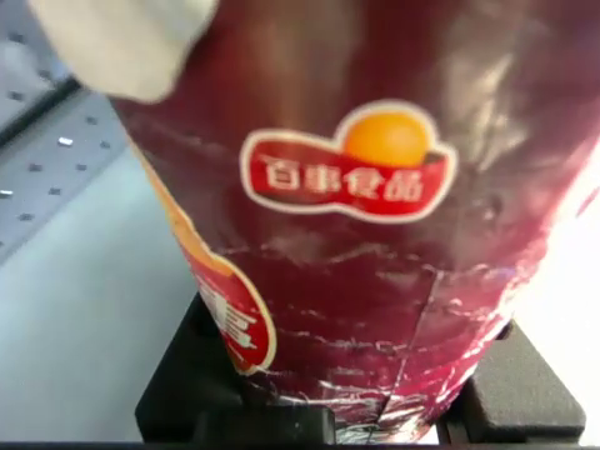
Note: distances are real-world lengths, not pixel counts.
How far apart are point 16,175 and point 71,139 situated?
0.132 ft

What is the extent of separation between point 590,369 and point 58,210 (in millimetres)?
418

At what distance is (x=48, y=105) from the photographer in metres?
0.257

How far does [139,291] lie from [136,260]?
2.5cm

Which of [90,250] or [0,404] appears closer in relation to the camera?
[0,404]

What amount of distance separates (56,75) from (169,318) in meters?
0.171

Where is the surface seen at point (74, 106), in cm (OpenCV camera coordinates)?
(-14.4, -7.5, 26.1)

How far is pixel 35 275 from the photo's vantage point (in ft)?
0.896

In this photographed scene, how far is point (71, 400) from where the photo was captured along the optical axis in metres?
0.226

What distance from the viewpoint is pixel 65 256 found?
0.920 feet

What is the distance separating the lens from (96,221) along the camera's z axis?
297mm

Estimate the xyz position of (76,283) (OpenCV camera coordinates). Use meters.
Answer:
(-0.148, 0.039, 0.270)

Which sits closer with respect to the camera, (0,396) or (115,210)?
(0,396)

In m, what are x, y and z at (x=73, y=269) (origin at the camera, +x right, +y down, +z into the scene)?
(-0.154, 0.030, 0.275)

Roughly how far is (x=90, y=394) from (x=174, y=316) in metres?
0.061

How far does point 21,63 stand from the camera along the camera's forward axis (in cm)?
24.3

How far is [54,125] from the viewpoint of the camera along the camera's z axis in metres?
0.251

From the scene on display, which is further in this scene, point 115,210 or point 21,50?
point 115,210

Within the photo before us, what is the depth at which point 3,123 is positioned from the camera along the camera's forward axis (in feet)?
0.786

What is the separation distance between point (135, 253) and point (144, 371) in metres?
0.085

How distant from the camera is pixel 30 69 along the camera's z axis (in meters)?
0.248
